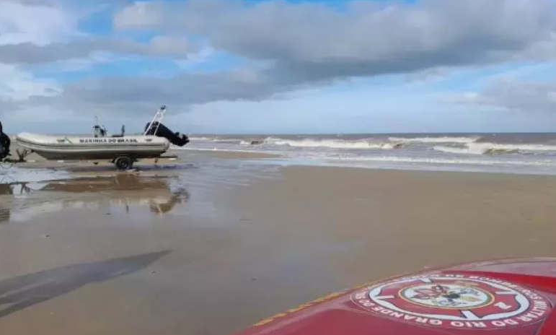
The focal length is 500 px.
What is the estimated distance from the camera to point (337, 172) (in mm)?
15900

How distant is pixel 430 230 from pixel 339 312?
195 inches

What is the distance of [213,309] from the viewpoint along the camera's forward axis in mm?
3961

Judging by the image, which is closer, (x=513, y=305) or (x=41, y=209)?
(x=513, y=305)

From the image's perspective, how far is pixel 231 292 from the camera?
4.36 meters

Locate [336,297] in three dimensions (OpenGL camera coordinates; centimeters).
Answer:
(30, -67, -255)

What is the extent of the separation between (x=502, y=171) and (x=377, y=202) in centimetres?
837

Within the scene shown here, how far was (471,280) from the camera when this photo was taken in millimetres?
2596

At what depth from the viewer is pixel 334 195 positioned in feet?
34.3

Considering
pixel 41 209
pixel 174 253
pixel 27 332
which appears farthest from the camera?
pixel 41 209

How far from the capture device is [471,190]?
10.9 m

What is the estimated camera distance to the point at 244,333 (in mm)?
2180

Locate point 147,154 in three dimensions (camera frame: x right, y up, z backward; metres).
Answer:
(-4.40, 0.45, -16.73)

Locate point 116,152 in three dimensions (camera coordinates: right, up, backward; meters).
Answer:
(-5.33, 0.49, -16.40)

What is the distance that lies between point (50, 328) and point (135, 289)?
0.94 m

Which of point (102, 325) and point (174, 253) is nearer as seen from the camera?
point (102, 325)

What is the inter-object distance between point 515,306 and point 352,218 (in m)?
5.63

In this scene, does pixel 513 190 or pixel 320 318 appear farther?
pixel 513 190

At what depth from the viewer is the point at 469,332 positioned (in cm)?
189

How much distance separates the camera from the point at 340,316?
85.4 inches

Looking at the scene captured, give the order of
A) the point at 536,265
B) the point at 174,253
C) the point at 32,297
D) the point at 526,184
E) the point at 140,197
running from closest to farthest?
the point at 536,265, the point at 32,297, the point at 174,253, the point at 140,197, the point at 526,184

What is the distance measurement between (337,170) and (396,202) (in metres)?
7.13

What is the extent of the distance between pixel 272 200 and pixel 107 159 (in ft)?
29.0
